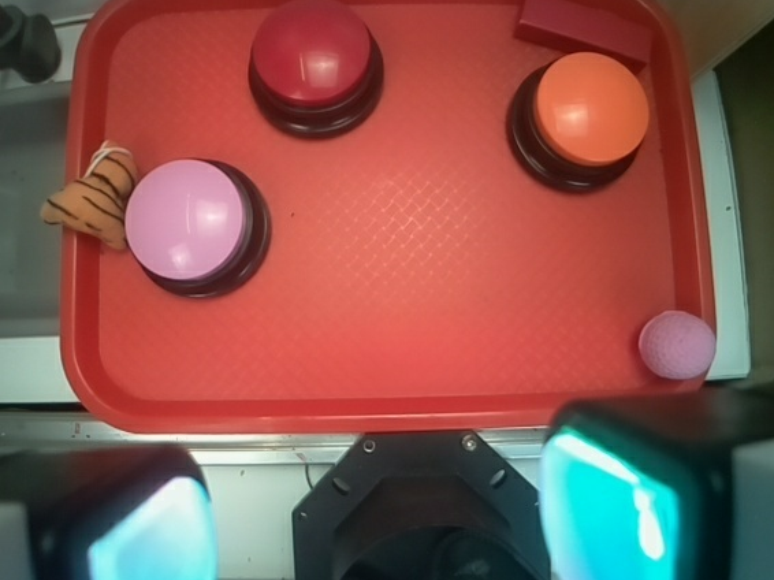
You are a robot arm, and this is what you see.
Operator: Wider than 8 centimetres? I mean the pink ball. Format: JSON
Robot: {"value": false}
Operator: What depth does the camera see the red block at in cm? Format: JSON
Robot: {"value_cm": 28.1}
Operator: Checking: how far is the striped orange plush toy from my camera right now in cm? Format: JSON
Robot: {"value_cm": 25.1}
